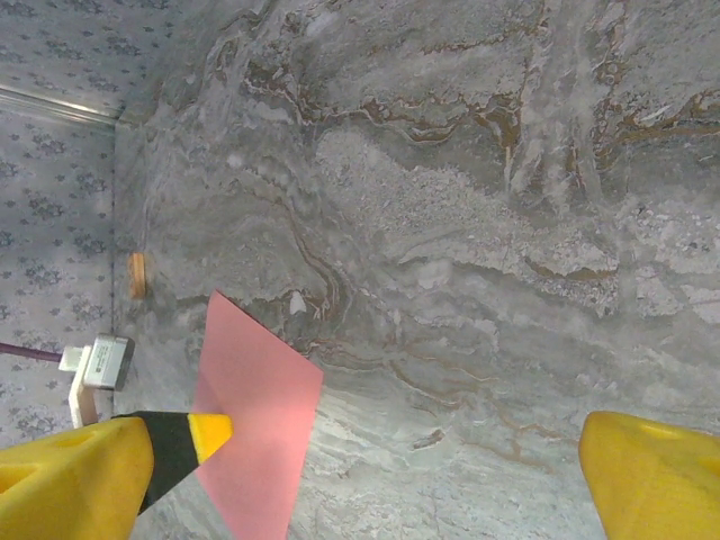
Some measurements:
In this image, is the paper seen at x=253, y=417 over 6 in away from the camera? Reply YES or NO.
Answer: YES.
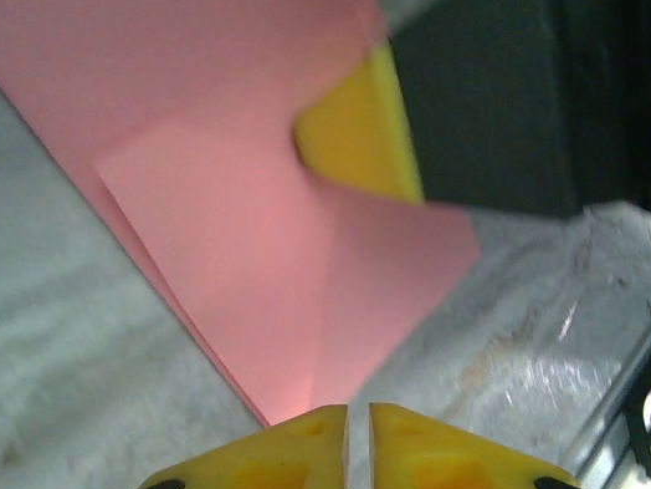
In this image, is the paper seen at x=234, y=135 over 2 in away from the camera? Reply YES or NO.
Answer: YES.
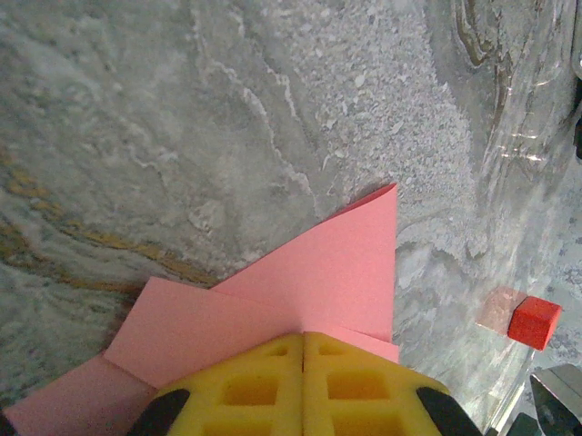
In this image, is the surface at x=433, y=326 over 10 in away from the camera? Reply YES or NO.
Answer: NO.
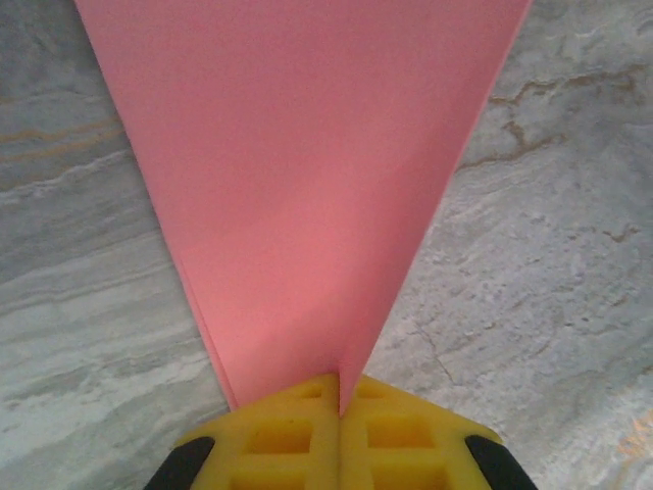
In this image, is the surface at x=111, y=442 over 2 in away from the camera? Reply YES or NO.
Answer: YES.
